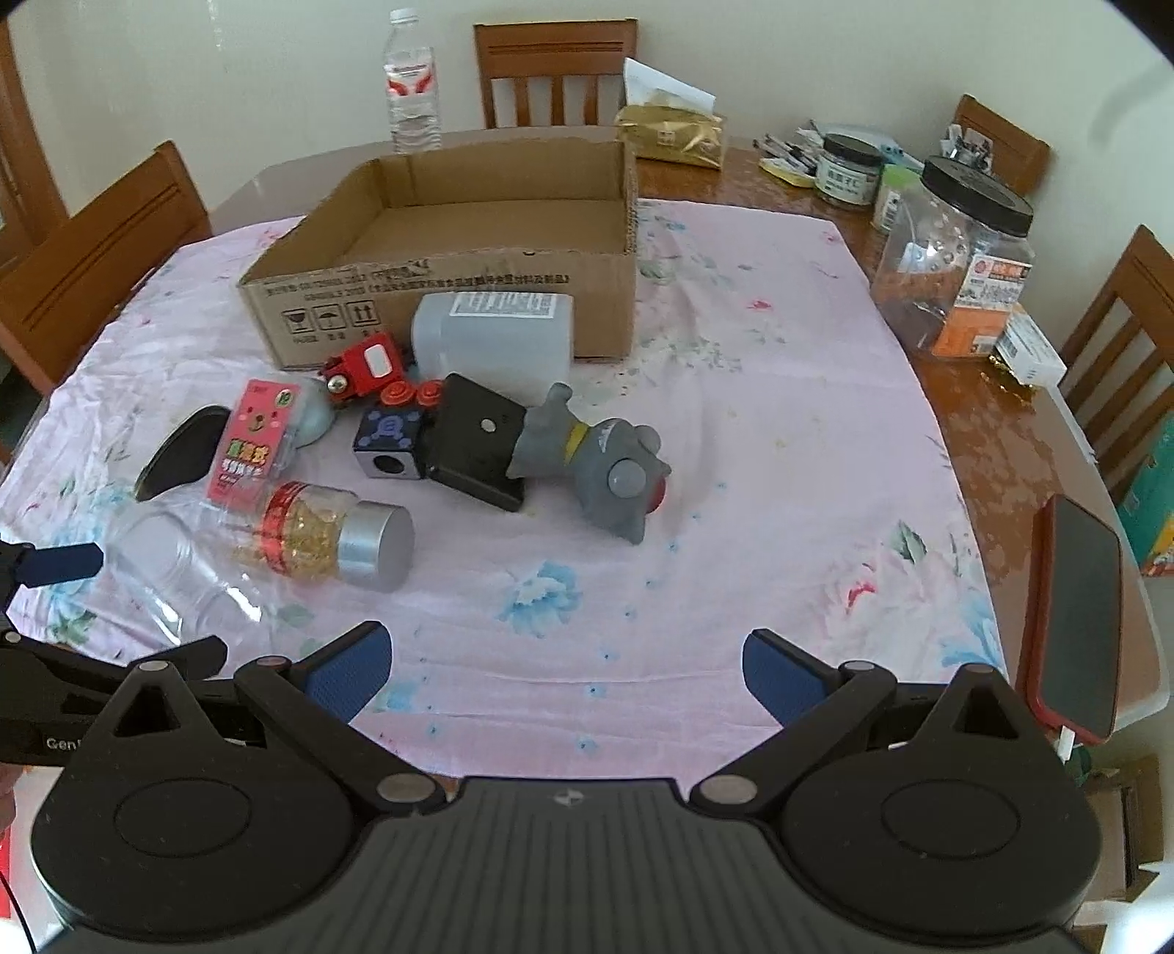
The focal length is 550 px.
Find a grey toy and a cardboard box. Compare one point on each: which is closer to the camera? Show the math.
Grey toy: at (613, 465), depth ≈ 23.8 cm
Cardboard box: at (519, 213), depth ≈ 44.3 cm
Compare the depths: 23.8 < 44.3
Closer: grey toy
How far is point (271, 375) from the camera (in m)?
0.34
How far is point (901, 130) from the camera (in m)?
1.04
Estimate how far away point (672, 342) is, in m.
0.34
